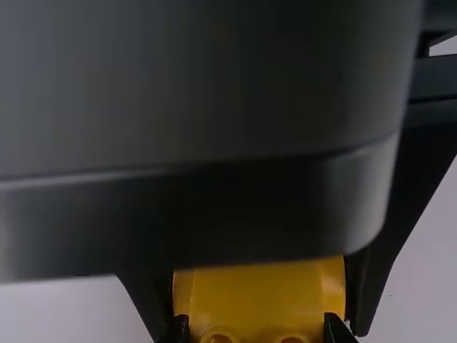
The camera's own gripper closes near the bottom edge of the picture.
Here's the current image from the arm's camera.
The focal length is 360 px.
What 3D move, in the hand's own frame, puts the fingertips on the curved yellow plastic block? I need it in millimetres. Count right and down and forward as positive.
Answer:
(+2, -12, -4)
